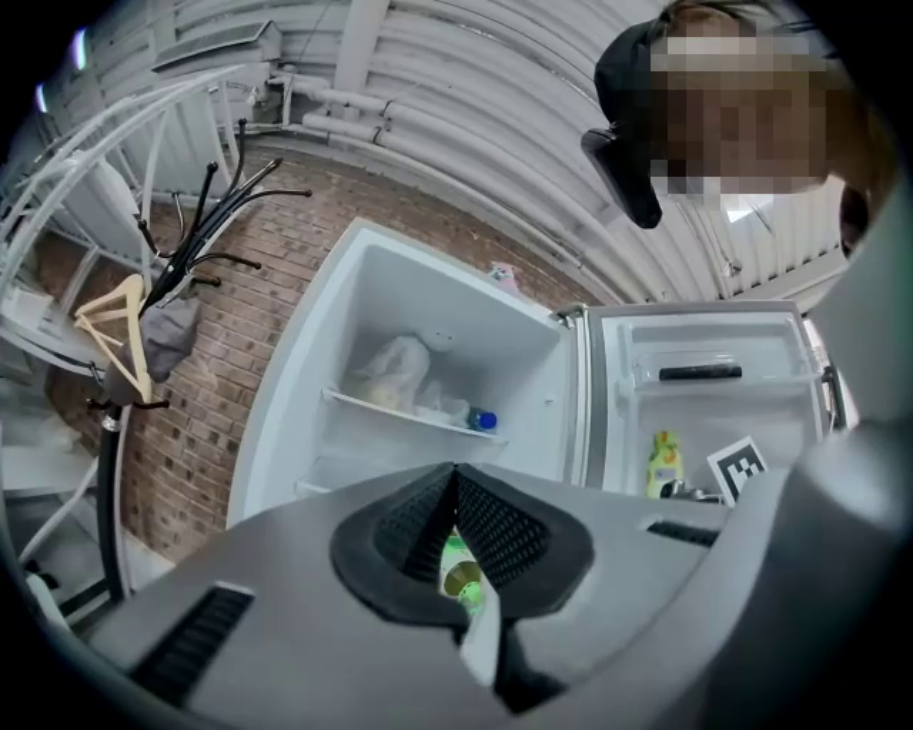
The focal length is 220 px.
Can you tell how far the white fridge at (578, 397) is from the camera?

35.6cm

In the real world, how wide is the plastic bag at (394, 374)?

13.8cm

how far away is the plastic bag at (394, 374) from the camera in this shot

51.8cm

